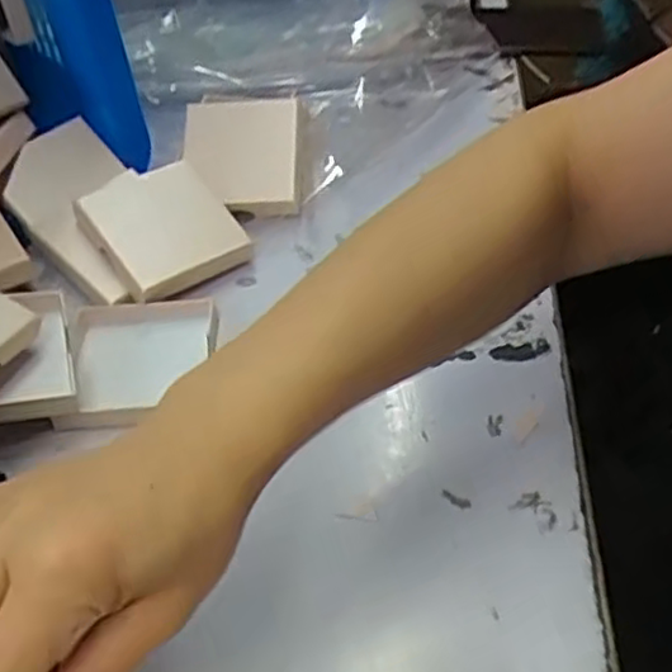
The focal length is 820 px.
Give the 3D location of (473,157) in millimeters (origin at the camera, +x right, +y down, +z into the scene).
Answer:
(57, -74, 341)

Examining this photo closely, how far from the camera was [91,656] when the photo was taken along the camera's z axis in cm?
24.7

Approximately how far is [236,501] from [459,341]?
120mm

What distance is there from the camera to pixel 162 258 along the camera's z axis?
47.6 cm

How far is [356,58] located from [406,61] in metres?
0.049

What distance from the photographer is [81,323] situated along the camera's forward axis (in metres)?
0.469

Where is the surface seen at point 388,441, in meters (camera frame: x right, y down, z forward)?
(0.026, 0.053, 0.406)

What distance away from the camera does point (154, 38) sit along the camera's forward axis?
25.36 inches

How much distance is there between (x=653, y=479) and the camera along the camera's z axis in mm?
940

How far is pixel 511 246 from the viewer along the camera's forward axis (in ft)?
1.062

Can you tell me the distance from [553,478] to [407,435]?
0.073 metres

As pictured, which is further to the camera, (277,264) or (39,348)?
(277,264)

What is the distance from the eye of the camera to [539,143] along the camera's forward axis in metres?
0.329

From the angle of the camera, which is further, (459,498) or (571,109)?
(459,498)

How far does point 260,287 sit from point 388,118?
0.664 ft

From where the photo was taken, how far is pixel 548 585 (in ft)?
1.136

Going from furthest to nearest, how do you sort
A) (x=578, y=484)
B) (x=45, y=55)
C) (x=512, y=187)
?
(x=45, y=55) > (x=578, y=484) > (x=512, y=187)

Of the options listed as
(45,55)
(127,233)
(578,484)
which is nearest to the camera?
(578,484)

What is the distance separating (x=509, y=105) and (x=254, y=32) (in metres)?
0.207

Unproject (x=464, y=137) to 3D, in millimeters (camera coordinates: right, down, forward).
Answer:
(97, -149, 616)

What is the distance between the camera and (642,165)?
1.036 ft

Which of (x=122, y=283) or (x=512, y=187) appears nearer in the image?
(x=512, y=187)

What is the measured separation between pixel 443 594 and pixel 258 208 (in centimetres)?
28.4
